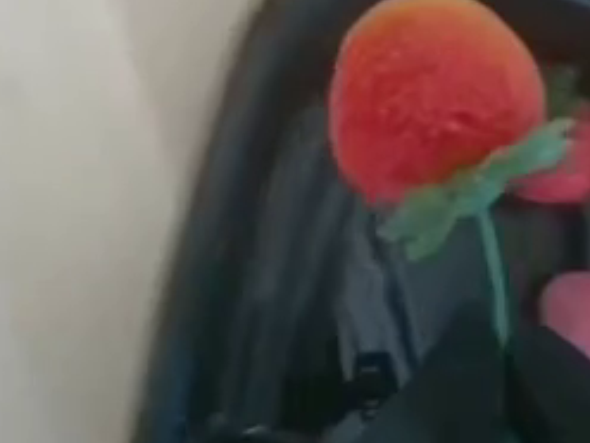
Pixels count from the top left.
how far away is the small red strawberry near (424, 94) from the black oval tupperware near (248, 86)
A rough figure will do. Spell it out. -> Six centimetres.
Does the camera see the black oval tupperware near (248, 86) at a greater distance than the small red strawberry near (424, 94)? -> Yes.
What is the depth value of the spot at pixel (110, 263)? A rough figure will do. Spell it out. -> Twenty-one centimetres.
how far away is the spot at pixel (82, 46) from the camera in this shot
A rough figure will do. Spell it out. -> Twenty-one centimetres.
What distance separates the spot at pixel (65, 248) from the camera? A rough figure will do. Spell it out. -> Twenty-one centimetres.
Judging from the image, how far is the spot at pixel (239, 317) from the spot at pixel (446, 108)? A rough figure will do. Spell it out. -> Eight centimetres.
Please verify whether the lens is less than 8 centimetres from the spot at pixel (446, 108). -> No.
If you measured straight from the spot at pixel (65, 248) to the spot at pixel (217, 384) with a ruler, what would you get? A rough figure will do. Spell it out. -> Six centimetres.
